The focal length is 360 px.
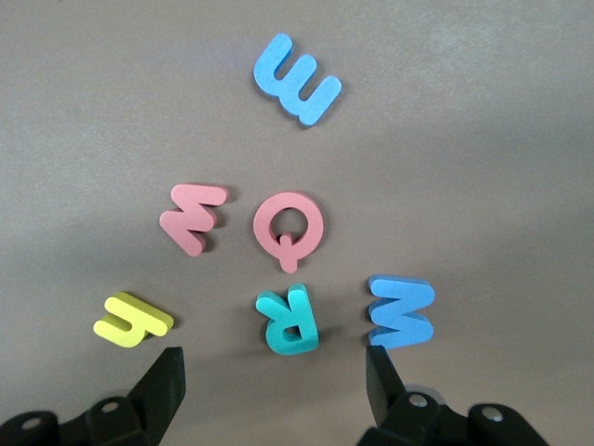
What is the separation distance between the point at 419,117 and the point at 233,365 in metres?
0.16

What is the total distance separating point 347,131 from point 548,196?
0.10 meters

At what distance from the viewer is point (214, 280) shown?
182 millimetres

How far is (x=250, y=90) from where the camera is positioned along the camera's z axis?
0.538ft

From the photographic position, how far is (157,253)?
0.18 m

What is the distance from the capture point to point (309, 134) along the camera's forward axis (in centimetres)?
16.8

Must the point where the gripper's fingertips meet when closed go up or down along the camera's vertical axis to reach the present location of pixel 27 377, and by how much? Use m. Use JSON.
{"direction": "down", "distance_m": 0.024}

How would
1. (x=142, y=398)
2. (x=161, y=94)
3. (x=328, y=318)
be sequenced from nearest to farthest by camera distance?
(x=142, y=398)
(x=161, y=94)
(x=328, y=318)

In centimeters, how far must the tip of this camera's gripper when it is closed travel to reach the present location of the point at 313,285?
3.9

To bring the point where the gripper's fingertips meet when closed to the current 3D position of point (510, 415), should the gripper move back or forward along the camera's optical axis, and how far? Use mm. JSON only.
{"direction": "back", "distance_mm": 67}

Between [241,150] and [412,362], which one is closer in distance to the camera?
[241,150]

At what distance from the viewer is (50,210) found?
17.5 cm

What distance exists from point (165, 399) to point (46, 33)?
0.17 m

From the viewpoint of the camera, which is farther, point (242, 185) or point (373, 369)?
point (242, 185)

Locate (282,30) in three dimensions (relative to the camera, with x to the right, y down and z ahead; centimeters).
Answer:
(-0.7, -8.6, 15.9)

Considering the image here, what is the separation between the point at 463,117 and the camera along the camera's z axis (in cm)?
16.6

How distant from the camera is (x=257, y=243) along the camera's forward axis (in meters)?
0.18

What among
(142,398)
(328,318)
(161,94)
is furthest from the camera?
(328,318)

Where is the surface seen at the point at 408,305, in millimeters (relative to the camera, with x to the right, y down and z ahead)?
(54, 40, 176)

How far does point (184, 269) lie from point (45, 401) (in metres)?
0.11

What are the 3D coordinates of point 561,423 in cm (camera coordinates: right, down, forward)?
(14.5, 11.0, 19.8)

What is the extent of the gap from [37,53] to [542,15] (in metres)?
0.23

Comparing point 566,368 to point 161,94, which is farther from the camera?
point 566,368

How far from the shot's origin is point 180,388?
0.15m

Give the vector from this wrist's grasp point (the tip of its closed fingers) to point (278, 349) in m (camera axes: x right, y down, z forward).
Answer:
(0.001, 0.004, 0.018)

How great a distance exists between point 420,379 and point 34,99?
23.7 centimetres

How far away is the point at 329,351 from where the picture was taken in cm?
19.0
